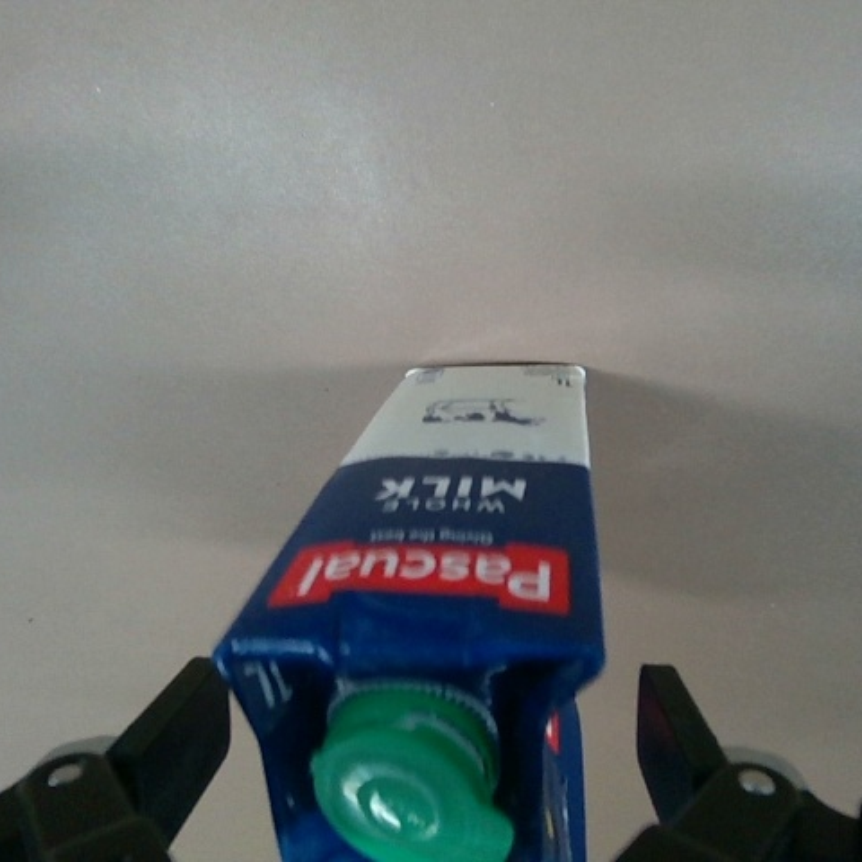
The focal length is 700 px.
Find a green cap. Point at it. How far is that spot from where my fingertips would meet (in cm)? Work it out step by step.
Where the fingertips would meet: pixel (434, 701), depth: about 16.4 cm
Green cap: pixel (406, 764), depth: about 10.7 cm
Ahead = object depth - fingertip depth = 10.7 - 16.4 = -5.7 cm
Right of the fingertips: about -0.1 cm
Down from the fingertips: about -1.2 cm
Total distance = sqrt(ahead^2 + right^2 + down^2) = sqrt((-5.7)^2 + (-0.1)^2 + (-1.2)^2) = 5.8 cm
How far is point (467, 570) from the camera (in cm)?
12.9
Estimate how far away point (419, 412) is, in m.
0.225
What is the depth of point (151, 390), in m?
0.313
